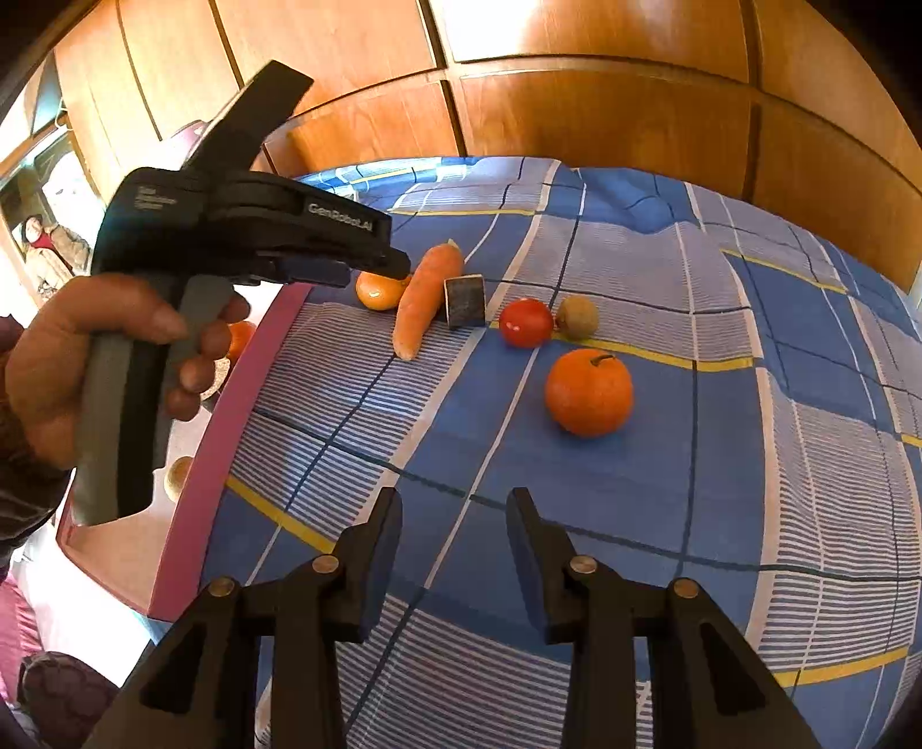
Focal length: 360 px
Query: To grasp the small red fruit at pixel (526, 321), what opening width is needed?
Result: 3.0 centimeters
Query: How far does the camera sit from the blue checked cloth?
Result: 13.4 centimeters
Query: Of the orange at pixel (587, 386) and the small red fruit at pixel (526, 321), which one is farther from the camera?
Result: The small red fruit
